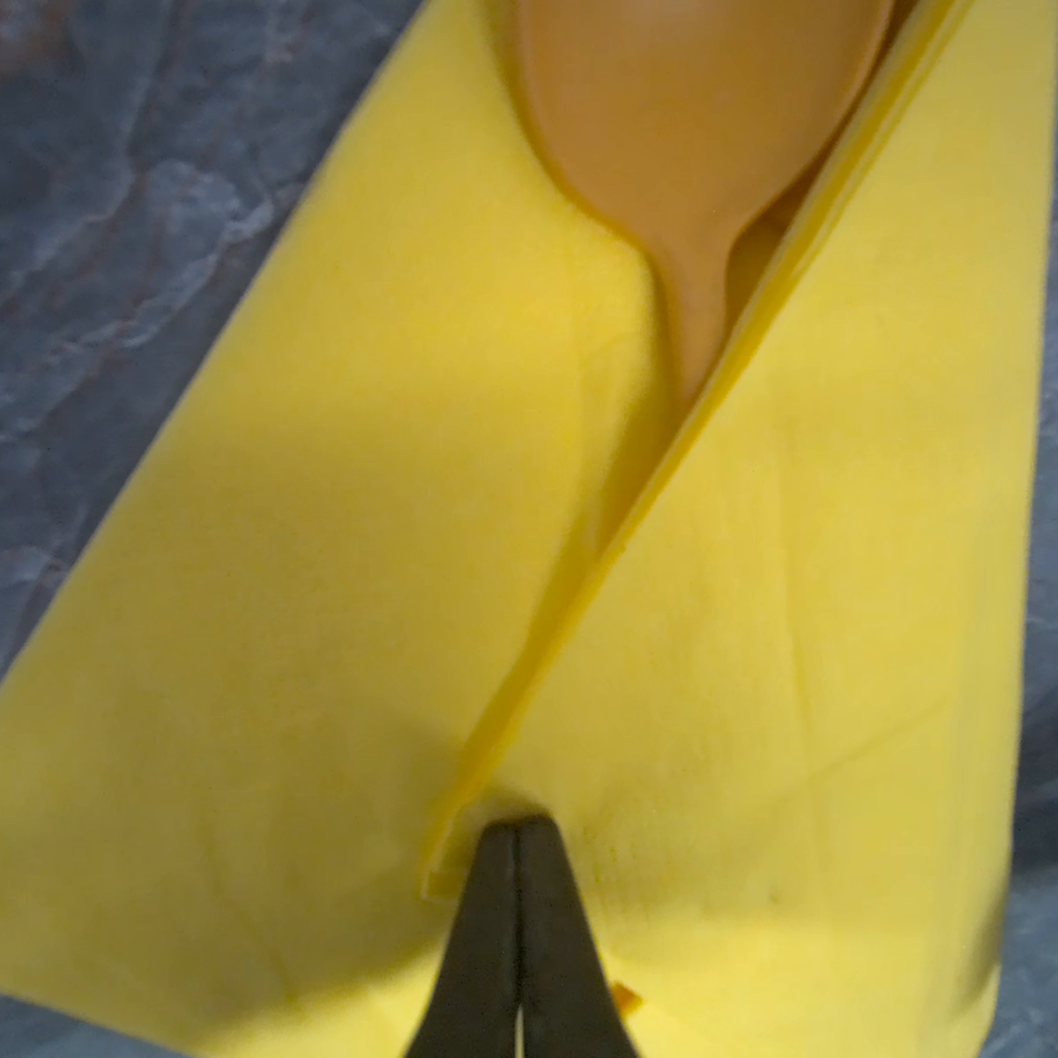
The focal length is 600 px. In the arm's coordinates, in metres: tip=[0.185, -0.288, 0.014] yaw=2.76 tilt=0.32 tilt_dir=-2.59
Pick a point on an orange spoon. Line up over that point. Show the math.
Orange spoon: at (685, 118)
Spot straight below the gripper: (500, 863)
Offset right in the image ≈ 0.023 m
Offset up in the image ≈ 0.100 m
Image right, in the arm's axes = (cos(yaw), sin(yaw)) = (cos(2.76), sin(2.76)) = (-0.928, 0.372)
Image up, in the arm's axes = (-sin(yaw), cos(yaw)) = (-0.372, -0.928)
Move = offset right × image right + offset up × image up = 0.023 × (-0.928, 0.372) + 0.100 × (-0.372, -0.928) = (-0.059, -0.084) m
New position = tip + move = (0.185, -0.288) + (-0.059, -0.084) = (0.126, -0.372) m
Length of the move = √((-0.059)² + (-0.084)²) = 0.103 m
Already lined up (within 0.02 m)? 0.103 ≥ 0.02, so no
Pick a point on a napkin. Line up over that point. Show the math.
Napkin: at (289, 595)
Spot straight below the gripper: (500, 863)
Offset right in the image ≈ -0.028 m
Offset up in the image ≈ 0.044 m
Image right, in the arm's axes = (cos(yaw), sin(yaw)) = (cos(2.76), sin(2.76)) = (-0.928, 0.372)
Image up, in the arm's axes = (-sin(yaw), cos(yaw)) = (-0.372, -0.928)
Move = offset right × image right + offset up × image up = -0.028 × (-0.928, 0.372) + 0.044 × (-0.372, -0.928) = (0.010, -0.051) m
New position = tip + move = (0.185, -0.288) + (0.010, -0.051) = (0.195, -0.339) m
Length of the move = √(0.010² + (-0.051)²) = 0.052 m
Already lined up (within 0.02 m)? 0.052 ≥ 0.02, so no
